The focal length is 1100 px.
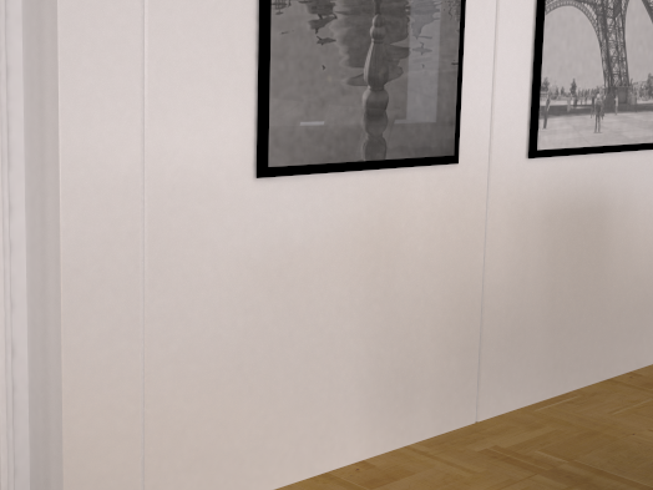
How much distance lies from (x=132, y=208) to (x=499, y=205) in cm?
137

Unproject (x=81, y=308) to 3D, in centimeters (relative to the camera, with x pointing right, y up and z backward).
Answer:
(-56, -15, -262)

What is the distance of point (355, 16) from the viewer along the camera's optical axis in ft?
9.91

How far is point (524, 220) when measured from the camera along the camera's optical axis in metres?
3.68

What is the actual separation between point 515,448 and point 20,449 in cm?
150

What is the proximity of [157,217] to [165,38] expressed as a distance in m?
0.43

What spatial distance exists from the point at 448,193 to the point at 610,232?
3.07 ft

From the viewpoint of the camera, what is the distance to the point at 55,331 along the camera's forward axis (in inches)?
103

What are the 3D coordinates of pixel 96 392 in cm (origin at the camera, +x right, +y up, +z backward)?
(-54, -35, -268)

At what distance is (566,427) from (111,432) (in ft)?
5.28

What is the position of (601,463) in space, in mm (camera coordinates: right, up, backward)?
(837, -665, -3324)

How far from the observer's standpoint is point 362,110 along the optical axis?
3.09 m

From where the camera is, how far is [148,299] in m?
2.74

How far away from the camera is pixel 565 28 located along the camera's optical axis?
144 inches

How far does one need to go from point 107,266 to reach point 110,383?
29cm

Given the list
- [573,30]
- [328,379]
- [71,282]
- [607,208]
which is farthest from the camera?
[607,208]

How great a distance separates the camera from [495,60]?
3467mm

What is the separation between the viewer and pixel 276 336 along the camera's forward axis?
3026 millimetres

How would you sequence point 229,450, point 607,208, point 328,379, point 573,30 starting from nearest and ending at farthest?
point 229,450 < point 328,379 < point 573,30 < point 607,208

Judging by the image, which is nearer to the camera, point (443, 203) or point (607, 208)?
point (443, 203)

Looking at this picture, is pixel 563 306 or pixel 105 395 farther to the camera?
pixel 563 306

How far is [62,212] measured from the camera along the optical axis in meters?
2.55

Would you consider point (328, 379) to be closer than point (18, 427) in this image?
No
